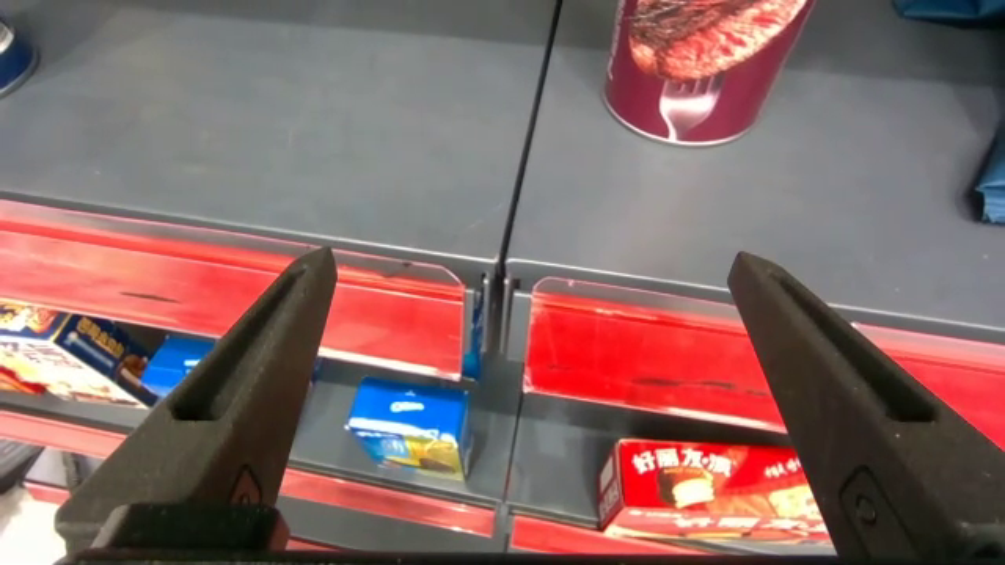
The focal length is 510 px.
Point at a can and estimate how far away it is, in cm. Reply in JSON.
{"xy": [699, 49], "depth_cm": 18.8}
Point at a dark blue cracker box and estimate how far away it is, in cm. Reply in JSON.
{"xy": [68, 352], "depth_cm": 48.6}
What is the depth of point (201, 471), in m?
0.066
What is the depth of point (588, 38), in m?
0.267
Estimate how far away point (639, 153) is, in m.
0.221
